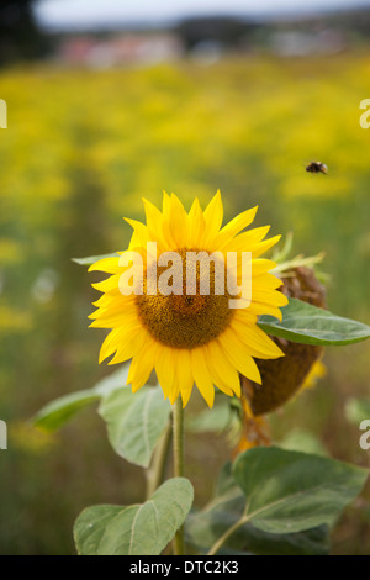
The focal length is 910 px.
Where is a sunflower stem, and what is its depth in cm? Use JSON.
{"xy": [178, 464], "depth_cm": 78.4}
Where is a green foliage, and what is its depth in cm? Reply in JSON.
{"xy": [135, 523], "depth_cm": 73.2}
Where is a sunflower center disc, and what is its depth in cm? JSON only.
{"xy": [185, 311], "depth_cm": 69.9}
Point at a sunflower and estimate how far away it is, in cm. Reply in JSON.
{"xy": [194, 312], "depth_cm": 69.9}
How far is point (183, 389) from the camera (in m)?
0.71
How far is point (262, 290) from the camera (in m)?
0.71
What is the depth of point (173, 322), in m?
0.71
